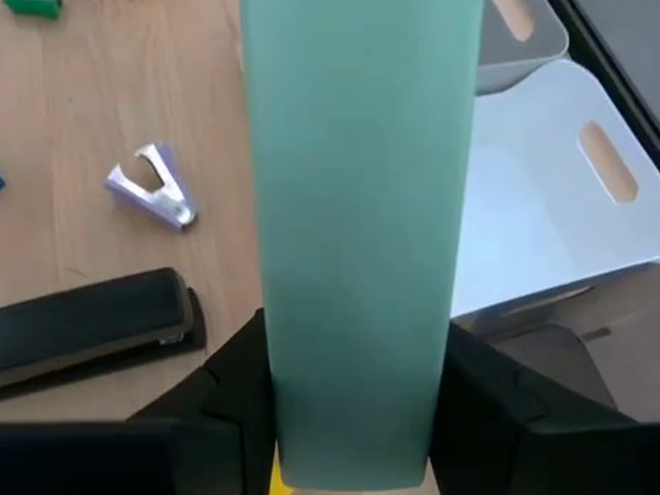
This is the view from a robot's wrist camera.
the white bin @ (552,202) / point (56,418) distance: 14 inches.
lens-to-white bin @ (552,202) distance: 13 inches.
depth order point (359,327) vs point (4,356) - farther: Point (4,356).
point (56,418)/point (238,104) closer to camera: Point (56,418).
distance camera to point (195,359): 10 inches.
